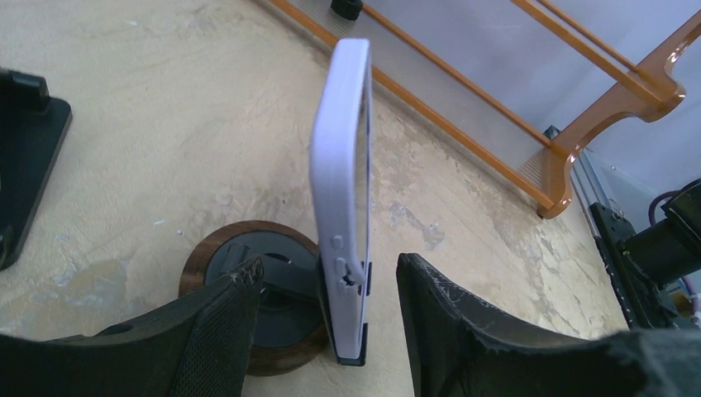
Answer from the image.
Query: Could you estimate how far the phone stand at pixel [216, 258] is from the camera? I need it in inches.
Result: 7.8 inches.
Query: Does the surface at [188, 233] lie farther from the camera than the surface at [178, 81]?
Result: No.
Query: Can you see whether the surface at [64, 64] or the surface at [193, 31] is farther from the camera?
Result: The surface at [193, 31].
